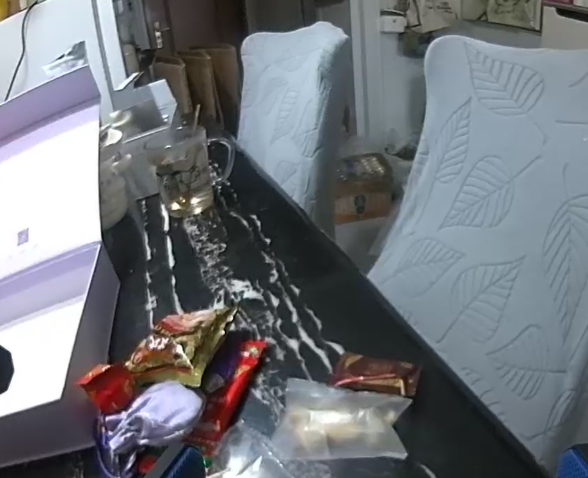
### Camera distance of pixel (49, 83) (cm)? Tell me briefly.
From where the picture was taken, pixel (49, 83) is about 48.3 cm away.

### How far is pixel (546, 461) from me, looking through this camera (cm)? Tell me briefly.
Looking through the camera, pixel (546, 461) is about 41.5 cm away.

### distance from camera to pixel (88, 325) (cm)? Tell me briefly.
In this image, the depth of pixel (88, 325) is roughly 35.6 cm.

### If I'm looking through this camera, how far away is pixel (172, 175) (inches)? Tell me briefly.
In camera coordinates, pixel (172, 175) has a depth of 21.7 in.

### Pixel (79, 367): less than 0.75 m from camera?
Yep

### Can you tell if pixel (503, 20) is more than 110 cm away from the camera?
Yep

